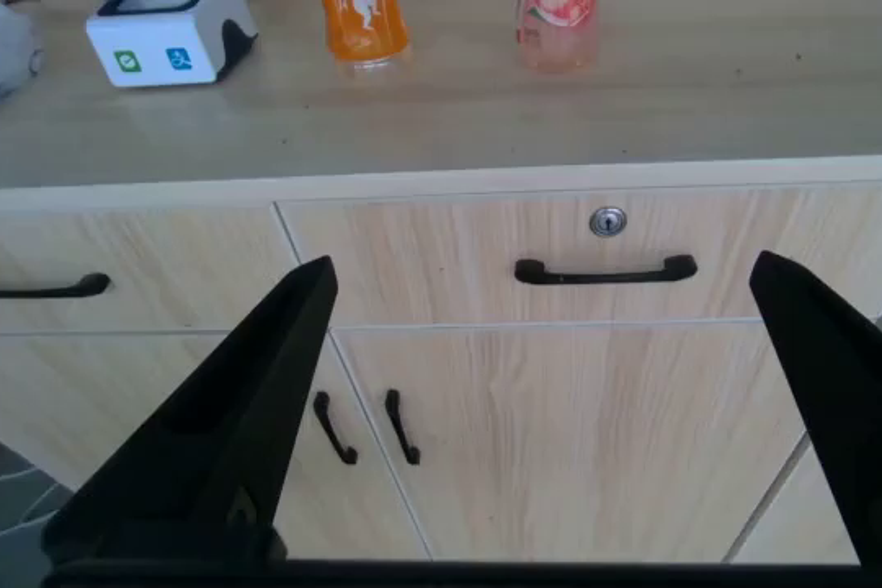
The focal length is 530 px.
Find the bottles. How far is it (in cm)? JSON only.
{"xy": [368, 26], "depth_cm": 38.9}
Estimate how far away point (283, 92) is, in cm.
40.0
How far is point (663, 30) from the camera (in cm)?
43.9
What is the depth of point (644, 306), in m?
0.38
